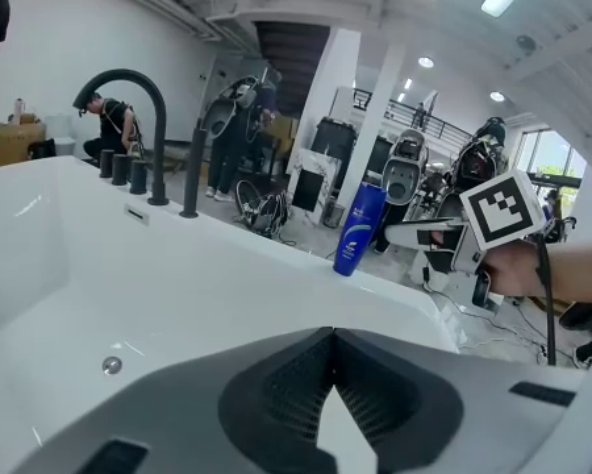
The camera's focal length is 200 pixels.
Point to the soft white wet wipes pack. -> not visible
